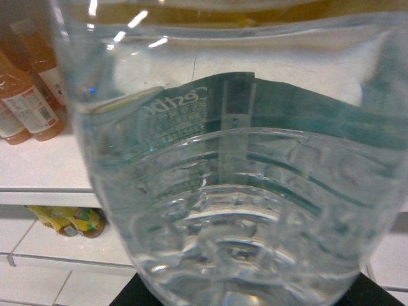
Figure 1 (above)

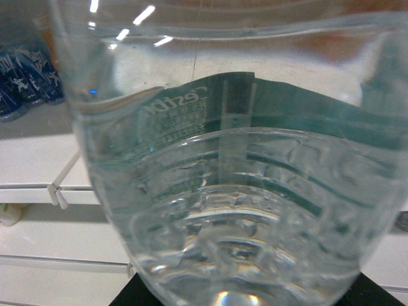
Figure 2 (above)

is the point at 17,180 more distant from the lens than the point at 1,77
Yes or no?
No.
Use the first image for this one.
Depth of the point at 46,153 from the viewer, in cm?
Its depth is about 50.3 cm.
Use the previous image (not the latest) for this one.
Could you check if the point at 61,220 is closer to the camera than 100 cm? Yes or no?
Yes.
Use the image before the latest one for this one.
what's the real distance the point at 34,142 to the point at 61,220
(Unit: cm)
It comes to 22.1 cm.
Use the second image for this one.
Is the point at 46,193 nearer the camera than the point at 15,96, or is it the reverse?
Should be the point at 46,193.
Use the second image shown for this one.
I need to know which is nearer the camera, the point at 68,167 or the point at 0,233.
The nearer one is the point at 68,167.
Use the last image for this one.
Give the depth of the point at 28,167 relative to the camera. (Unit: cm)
45.3 cm.
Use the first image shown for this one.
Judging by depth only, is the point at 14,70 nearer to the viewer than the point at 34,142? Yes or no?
Yes.
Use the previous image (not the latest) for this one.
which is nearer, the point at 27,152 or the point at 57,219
That's the point at 27,152.
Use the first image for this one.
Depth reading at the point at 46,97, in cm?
It's 52.2 cm away.
